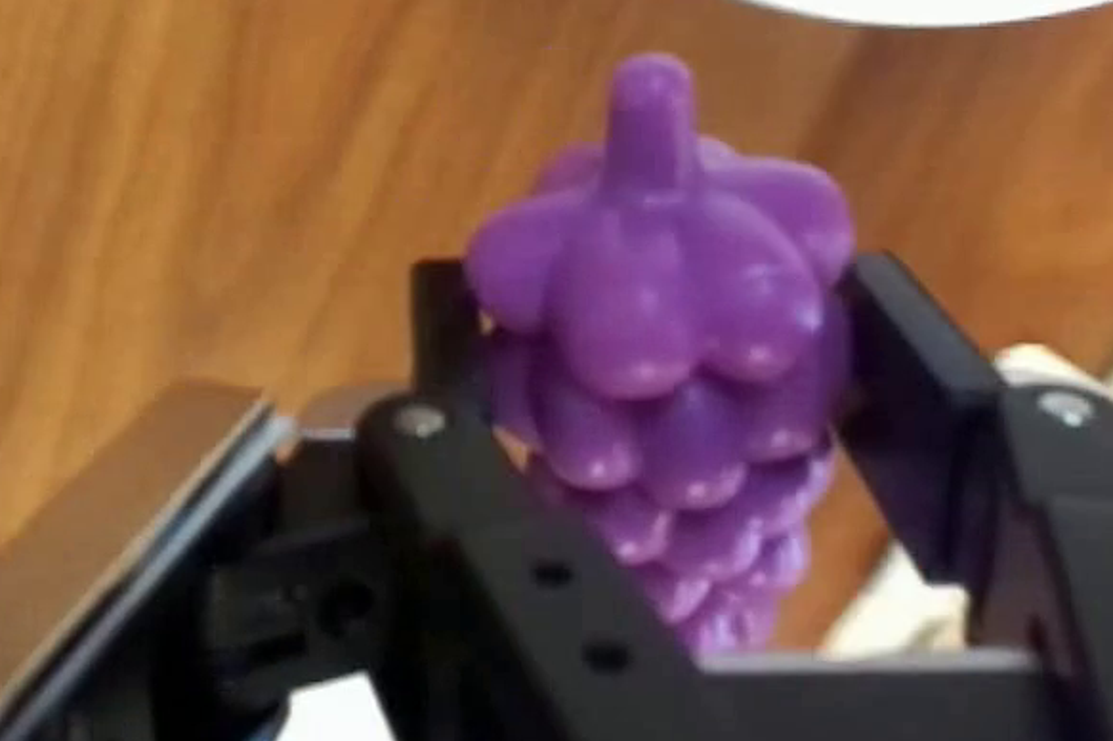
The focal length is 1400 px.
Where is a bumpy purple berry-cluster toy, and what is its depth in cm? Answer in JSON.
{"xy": [653, 270], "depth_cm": 15.8}
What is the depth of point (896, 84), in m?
0.32
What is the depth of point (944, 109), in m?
0.32
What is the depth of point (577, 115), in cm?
31.1
